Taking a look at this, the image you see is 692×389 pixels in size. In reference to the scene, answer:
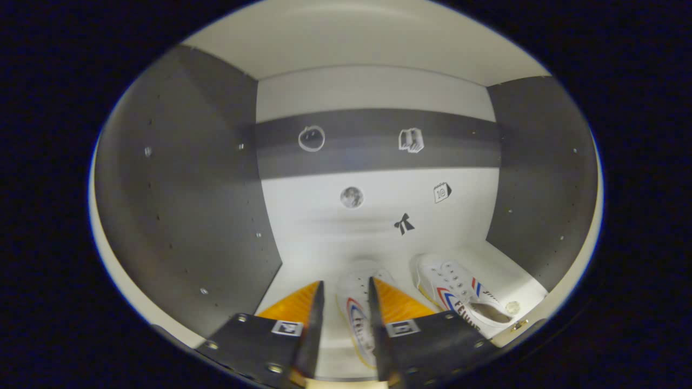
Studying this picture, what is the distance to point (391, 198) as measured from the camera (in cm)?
30.6

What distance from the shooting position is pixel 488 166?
11.26 inches

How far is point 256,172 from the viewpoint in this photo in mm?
278

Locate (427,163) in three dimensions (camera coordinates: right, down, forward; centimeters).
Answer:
(14.8, -6.5, 28.6)

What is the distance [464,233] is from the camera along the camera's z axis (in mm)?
338

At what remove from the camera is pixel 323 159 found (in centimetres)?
28.2

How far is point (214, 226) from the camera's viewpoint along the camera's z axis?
16.4 cm

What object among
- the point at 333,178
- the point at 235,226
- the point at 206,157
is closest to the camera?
the point at 206,157

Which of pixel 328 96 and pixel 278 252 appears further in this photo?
pixel 278 252

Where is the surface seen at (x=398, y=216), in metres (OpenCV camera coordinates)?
(0.101, 0.046, 0.318)

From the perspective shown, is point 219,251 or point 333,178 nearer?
point 219,251

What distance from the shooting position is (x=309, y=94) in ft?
0.802

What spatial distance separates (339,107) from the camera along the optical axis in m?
0.254

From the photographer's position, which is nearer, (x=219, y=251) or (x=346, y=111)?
(x=219, y=251)

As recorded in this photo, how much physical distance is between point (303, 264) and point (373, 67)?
478 mm

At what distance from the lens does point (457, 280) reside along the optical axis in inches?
7.58

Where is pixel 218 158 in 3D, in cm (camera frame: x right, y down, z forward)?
(-16.7, -5.5, 17.6)

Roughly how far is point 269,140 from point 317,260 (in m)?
0.293

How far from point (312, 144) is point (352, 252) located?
251 millimetres

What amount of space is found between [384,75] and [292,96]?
0.168 meters

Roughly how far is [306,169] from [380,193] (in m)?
0.138

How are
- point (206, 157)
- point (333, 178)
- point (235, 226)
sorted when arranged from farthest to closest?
1. point (333, 178)
2. point (235, 226)
3. point (206, 157)

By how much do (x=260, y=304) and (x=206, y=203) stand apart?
21.5cm
